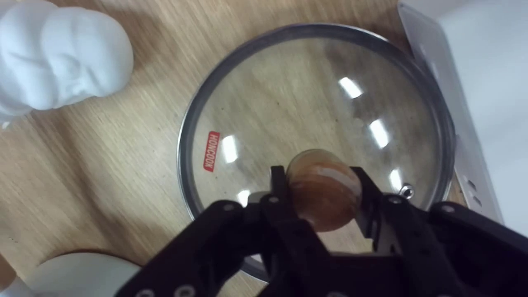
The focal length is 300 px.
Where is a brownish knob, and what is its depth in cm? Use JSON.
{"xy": [323, 182], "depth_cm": 13.8}
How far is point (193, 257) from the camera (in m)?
0.091
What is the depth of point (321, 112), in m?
0.223
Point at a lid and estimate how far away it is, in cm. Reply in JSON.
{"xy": [318, 88], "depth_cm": 21.6}
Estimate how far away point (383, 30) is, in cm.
20.0
